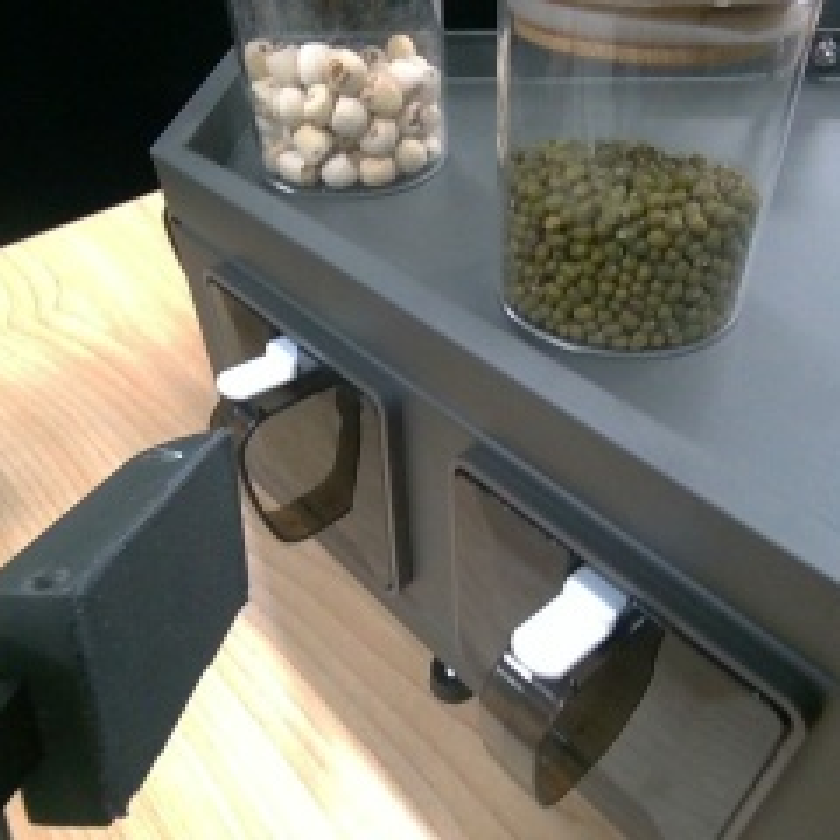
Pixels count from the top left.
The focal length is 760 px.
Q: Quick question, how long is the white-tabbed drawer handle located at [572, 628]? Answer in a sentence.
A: The length of the white-tabbed drawer handle located at [572, 628] is about 2.4 centimeters.
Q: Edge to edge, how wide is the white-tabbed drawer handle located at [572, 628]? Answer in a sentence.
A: The breadth of the white-tabbed drawer handle located at [572, 628] is about 1.1 centimeters.
